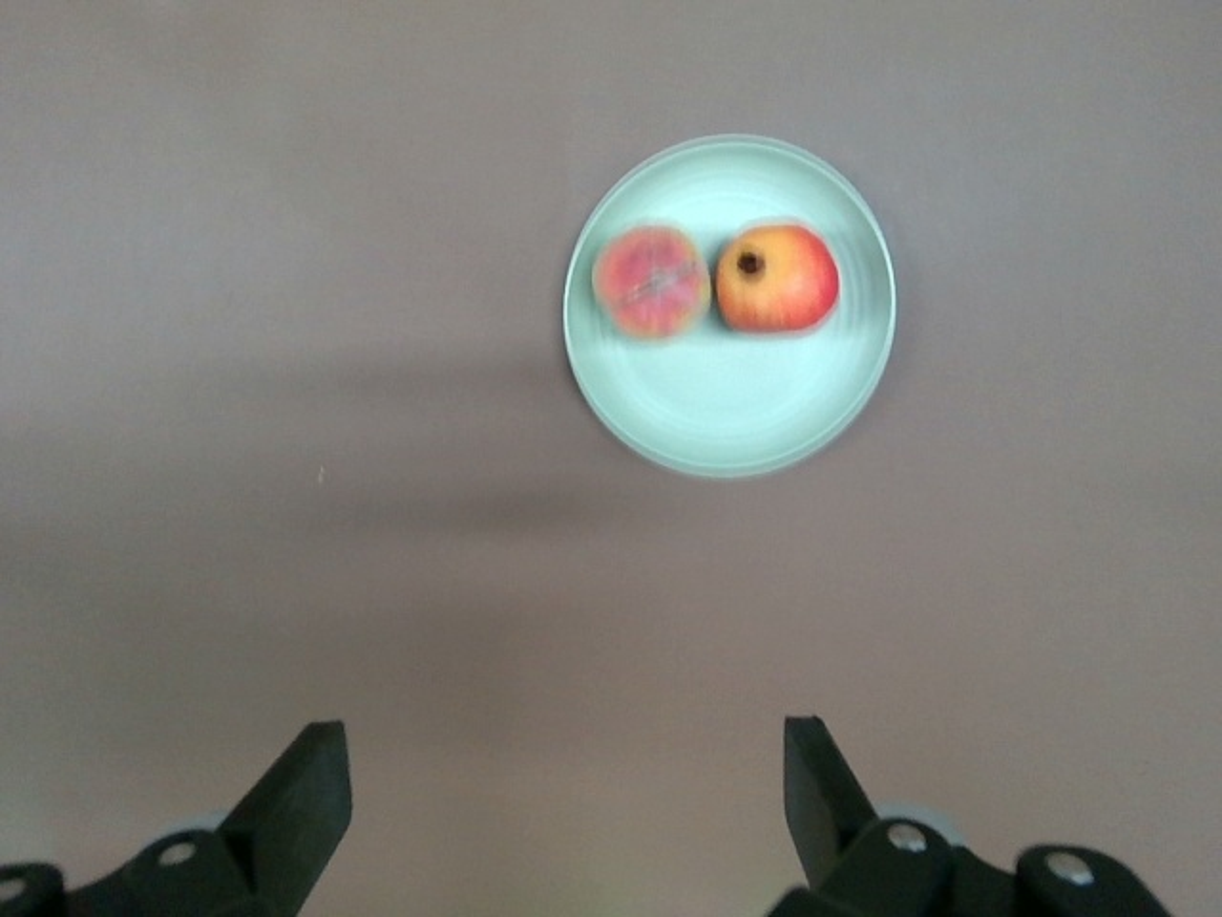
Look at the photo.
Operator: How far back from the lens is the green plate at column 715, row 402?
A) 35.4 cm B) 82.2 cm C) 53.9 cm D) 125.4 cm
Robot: C
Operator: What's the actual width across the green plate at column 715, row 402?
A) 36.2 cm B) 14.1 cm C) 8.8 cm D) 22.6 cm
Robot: D
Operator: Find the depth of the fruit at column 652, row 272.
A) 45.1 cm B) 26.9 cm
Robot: A
